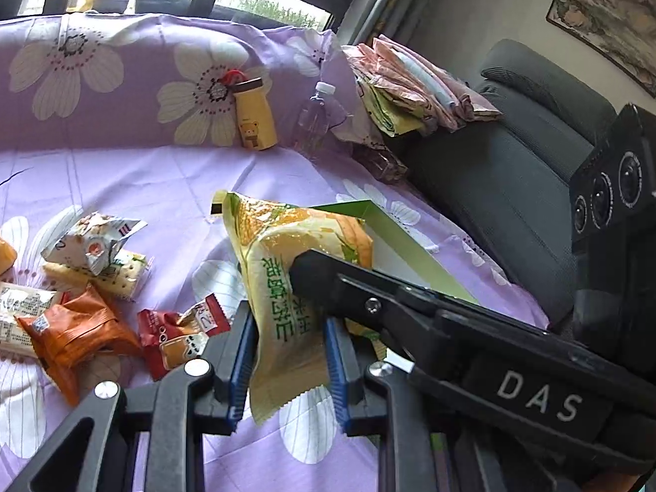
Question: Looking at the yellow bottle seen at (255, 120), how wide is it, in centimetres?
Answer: My estimate is 6.8 cm.

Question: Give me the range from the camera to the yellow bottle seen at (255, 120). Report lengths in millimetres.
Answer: About 549 mm.

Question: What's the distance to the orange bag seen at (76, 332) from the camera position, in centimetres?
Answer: 16.4 cm.

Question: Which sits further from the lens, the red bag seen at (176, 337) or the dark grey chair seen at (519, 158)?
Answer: That would be the dark grey chair.

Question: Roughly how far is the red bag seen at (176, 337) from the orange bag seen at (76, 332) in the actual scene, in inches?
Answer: They're about 3.2 in apart.

